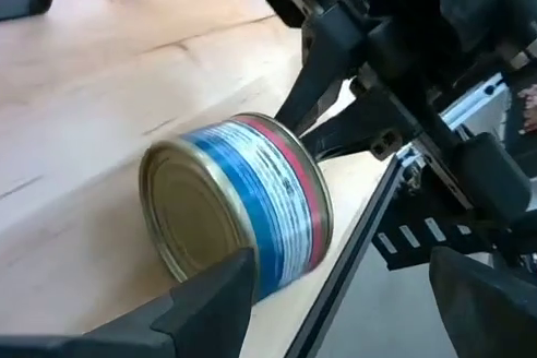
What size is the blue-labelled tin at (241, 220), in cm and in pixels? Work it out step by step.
Real span ≈ 6.8 cm
Endpoints: (208, 125), (267, 294)
Span in pixels = √((267 - 208)² + (294 - 125)²) = 179 px
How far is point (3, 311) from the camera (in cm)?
12.5
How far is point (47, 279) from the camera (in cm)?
13.7
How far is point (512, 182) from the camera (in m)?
0.158
